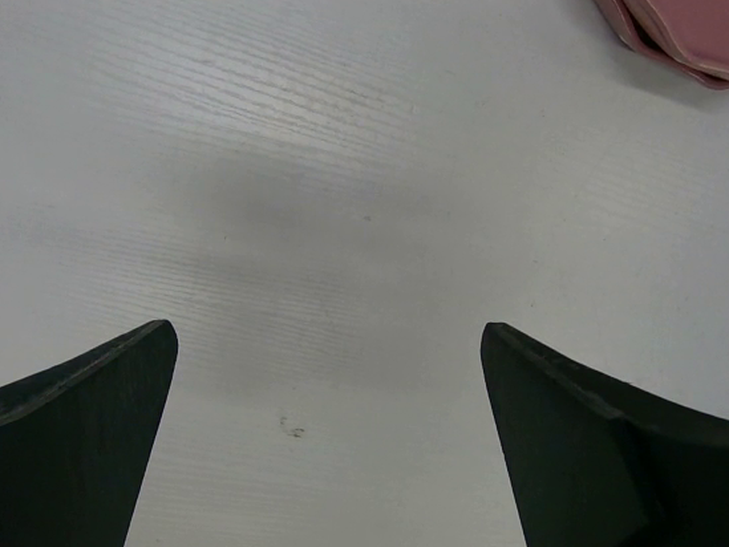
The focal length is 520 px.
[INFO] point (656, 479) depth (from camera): 0.069m
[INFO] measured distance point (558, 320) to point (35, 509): 0.287m
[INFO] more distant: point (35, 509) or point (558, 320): point (558, 320)
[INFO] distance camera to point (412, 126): 0.270m
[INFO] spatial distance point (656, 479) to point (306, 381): 0.237m
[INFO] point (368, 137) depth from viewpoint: 0.267m
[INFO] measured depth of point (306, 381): 0.292m
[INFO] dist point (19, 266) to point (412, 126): 0.210m
